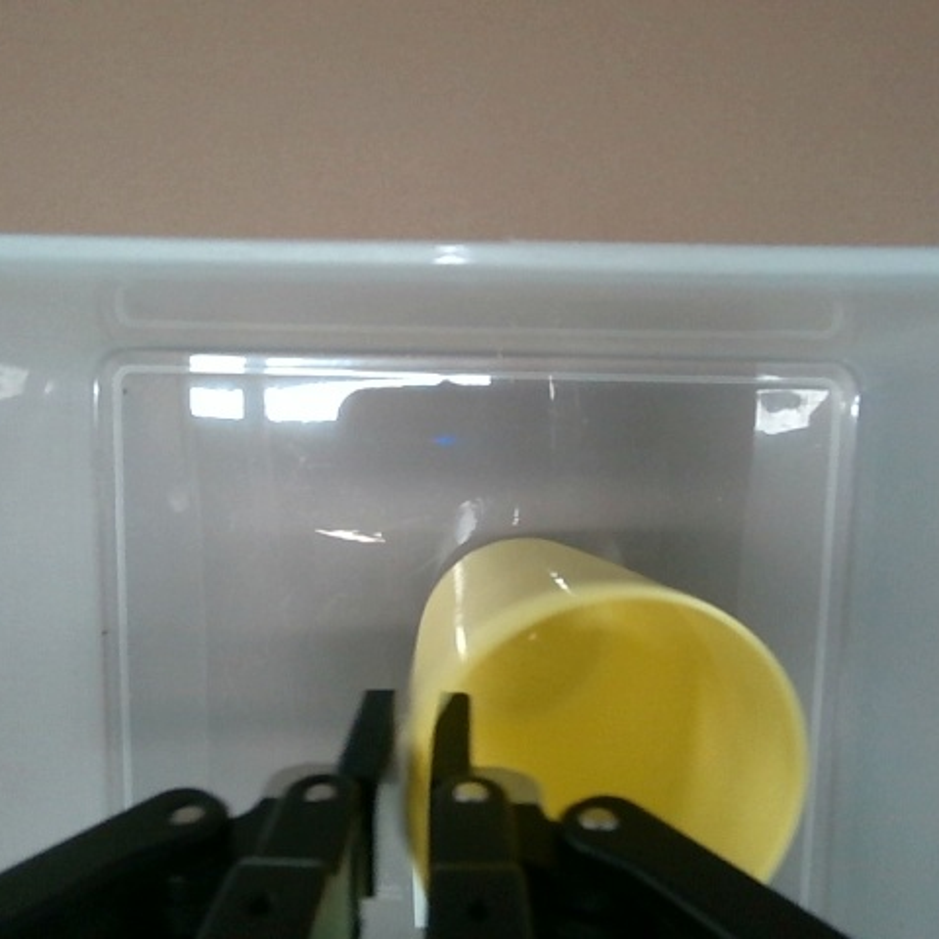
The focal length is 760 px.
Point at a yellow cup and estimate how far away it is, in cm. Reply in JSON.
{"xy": [615, 685], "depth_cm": 20.1}
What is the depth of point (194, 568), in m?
0.22
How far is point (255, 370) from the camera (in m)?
0.22
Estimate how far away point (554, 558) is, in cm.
19.4
